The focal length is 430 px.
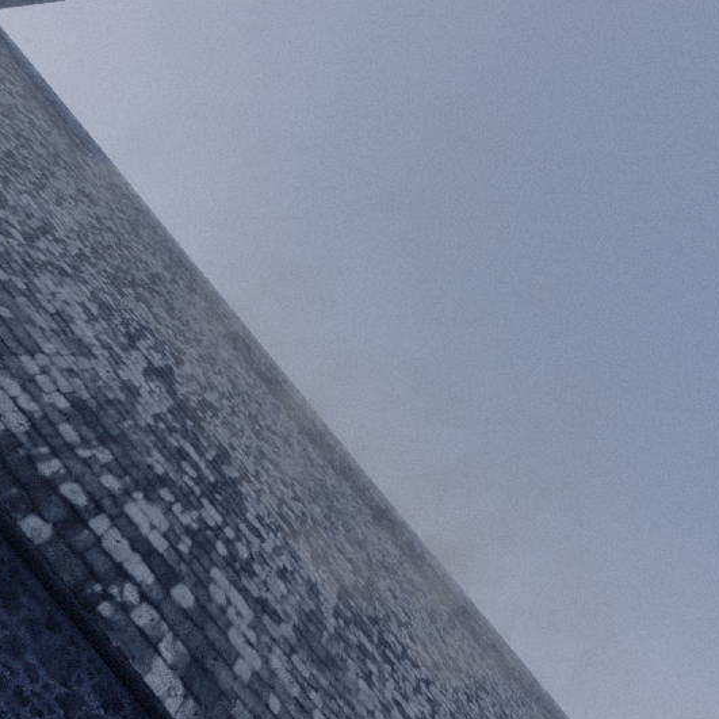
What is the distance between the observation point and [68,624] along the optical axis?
4561 millimetres

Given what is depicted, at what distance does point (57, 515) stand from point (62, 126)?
1269 cm

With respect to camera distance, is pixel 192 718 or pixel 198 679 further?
pixel 198 679

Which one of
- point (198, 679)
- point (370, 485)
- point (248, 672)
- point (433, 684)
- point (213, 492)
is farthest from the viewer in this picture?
point (370, 485)

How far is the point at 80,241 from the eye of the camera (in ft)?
30.6

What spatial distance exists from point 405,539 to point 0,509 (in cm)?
1047

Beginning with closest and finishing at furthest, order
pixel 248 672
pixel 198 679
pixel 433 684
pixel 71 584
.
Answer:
pixel 71 584 → pixel 198 679 → pixel 248 672 → pixel 433 684

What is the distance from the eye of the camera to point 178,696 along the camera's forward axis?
462 centimetres

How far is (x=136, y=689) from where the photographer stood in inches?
174

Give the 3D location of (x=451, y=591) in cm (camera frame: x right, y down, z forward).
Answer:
(275, 700, 1282)

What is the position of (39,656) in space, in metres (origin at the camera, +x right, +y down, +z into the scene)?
(-3.34, 3.09, 4.37)

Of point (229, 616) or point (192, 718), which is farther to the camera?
point (229, 616)

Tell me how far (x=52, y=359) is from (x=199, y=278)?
24.1 ft

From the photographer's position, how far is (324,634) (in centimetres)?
724

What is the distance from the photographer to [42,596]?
456 cm

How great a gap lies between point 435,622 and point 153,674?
8223mm

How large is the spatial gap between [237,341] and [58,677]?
30.4 feet

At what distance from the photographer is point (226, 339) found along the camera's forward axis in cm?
1229

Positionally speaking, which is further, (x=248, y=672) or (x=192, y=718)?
(x=248, y=672)

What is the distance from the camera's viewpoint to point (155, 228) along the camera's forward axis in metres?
13.3

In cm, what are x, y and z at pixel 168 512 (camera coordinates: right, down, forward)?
(-281, 225, 625)

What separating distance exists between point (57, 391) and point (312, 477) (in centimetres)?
619

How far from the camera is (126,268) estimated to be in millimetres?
10206
